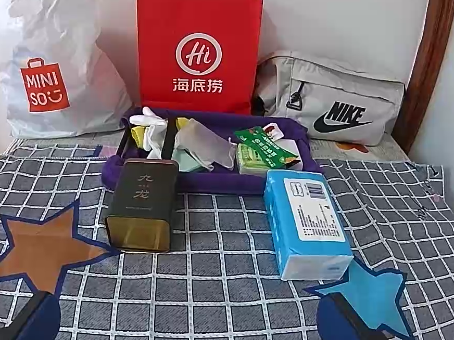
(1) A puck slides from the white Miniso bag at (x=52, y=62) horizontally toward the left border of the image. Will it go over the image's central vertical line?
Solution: No.
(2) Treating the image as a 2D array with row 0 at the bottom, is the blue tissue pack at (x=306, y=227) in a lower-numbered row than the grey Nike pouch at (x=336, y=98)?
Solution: Yes.
